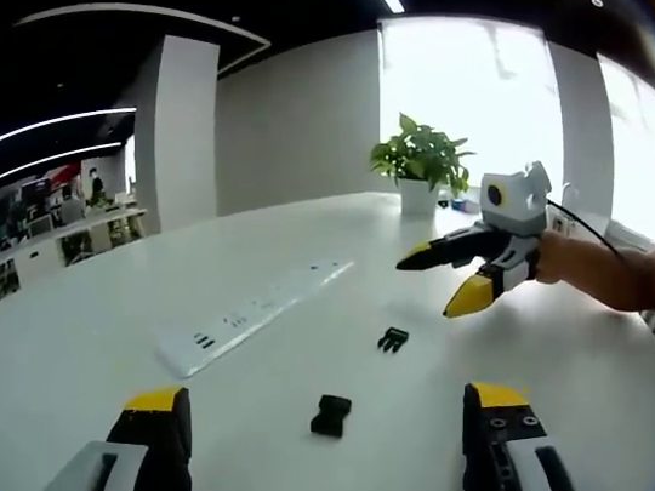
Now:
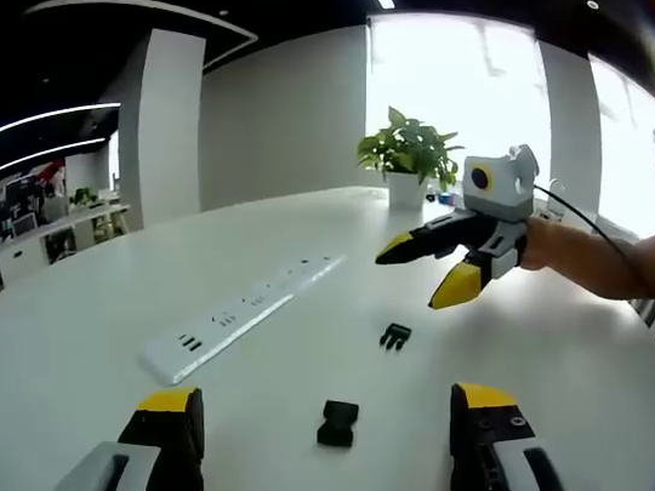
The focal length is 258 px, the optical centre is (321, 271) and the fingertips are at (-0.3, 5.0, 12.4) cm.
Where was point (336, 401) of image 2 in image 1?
[331, 395]
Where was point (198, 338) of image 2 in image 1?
[211, 337]
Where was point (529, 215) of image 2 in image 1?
[542, 229]
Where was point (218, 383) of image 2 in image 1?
[225, 380]
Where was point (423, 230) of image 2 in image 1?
[442, 241]
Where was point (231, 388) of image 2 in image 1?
[236, 384]
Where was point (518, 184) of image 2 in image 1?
[531, 200]
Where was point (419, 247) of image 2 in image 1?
[436, 257]
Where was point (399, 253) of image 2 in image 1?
[417, 261]
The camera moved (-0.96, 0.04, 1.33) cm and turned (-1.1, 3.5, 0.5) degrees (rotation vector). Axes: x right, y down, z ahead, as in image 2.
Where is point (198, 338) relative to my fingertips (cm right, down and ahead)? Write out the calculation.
Match in image 1: (211, 337)
Lens distortion: too large to triangulate
Estimated depth ≈ 19.7 cm
Right of the camera ≈ -10.5 cm
Down from the camera ≈ 5.8 cm
Offset = (right, down, depth) − fingertips = (-10.5, 5.8, 19.7) − (-0.3, 5.0, 12.4) = (-10.2, 0.8, 7.3) cm
Is that point where the fingertips would close? no
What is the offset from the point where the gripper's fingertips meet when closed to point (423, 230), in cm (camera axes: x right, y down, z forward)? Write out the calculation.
Match in image 1: (442, 241)
Lens distortion: small
With the camera's turn undone = (442, 241) rotated by (1.1, -3.5, -0.5) degrees = (423, 236)
Disparity in y = 236 − 230 = 6 px, too small to triangulate
Estimated depth ≈ 25.6 cm
Right of the camera ≈ 10.8 cm
Down from the camera ≈ -4.3 cm
Offset = (right, down, depth) − fingertips = (10.8, -4.3, 25.6) − (-0.3, 5.0, 12.4) = (11.1, -9.3, 13.2) cm
Is that point where the fingertips would close? no
